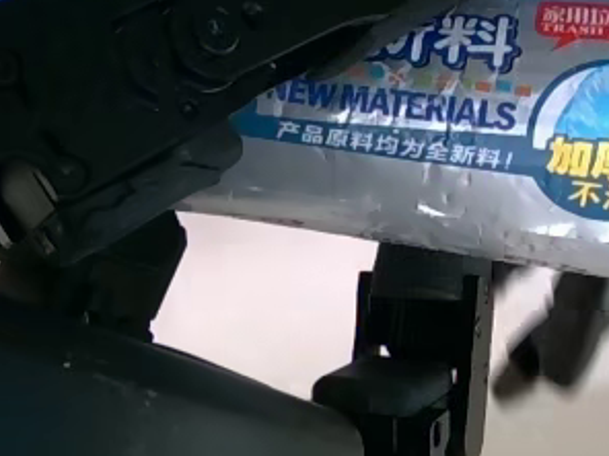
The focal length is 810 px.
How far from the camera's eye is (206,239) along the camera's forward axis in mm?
441

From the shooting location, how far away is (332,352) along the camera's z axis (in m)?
0.595

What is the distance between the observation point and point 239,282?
0.486 metres

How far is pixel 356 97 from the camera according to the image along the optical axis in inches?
3.96

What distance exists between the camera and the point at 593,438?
0.787 m

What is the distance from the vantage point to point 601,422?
795 mm

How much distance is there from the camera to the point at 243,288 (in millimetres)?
492
